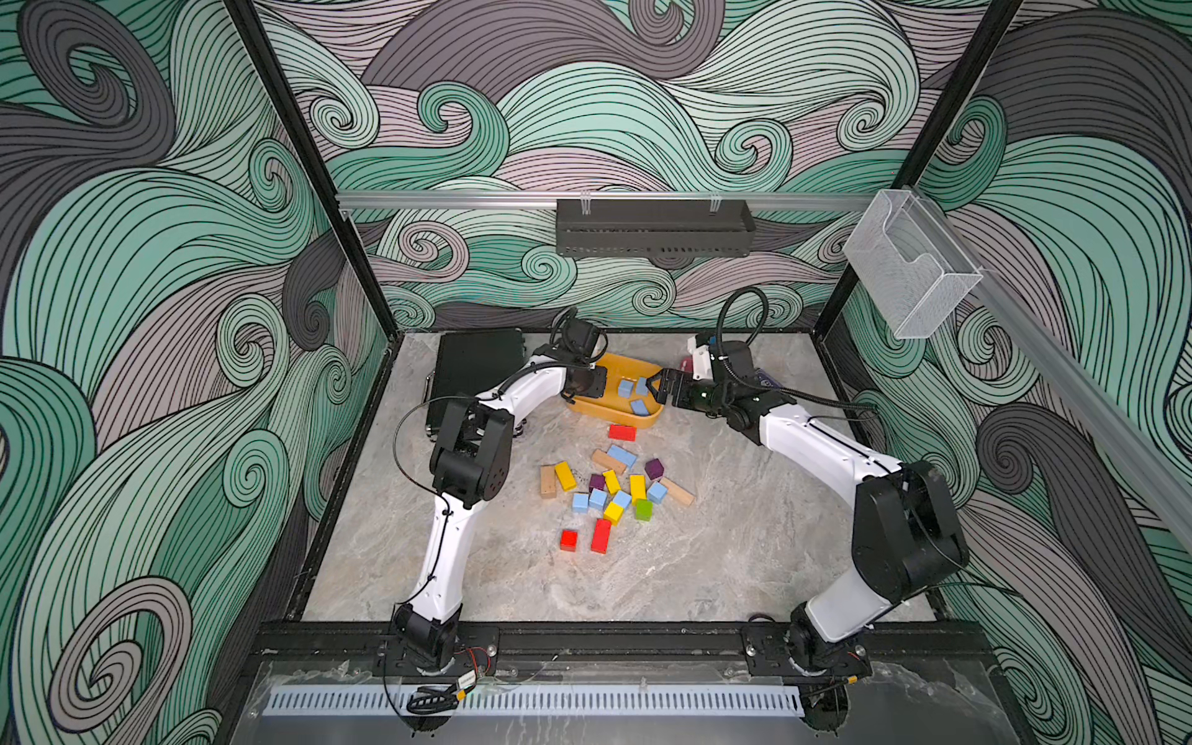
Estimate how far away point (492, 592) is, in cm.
81.2
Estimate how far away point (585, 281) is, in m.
1.17
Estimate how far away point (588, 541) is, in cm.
86.9
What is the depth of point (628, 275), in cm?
114.8
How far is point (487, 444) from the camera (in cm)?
58.6
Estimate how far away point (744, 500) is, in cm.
92.7
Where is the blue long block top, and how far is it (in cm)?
(622, 454), 98.0 cm
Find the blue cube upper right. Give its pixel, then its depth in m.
(657, 492), 0.912 m
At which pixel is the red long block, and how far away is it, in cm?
(600, 535), 87.6 cm
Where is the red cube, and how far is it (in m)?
(569, 539), 0.859 m
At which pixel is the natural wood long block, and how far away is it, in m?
(678, 492), 0.928 m
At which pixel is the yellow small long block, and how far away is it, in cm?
(612, 483), 94.0 cm
